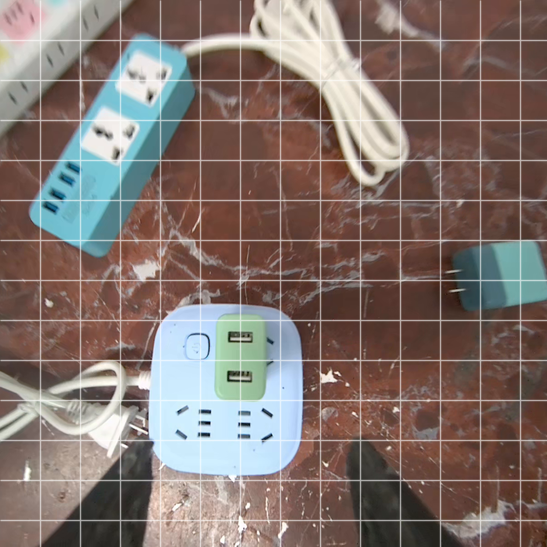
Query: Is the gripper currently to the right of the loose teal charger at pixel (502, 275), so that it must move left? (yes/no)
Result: no
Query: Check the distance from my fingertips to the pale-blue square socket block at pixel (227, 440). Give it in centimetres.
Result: 11.0
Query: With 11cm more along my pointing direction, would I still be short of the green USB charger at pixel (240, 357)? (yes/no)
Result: no
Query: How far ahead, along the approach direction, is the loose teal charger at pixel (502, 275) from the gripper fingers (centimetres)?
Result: 12.3
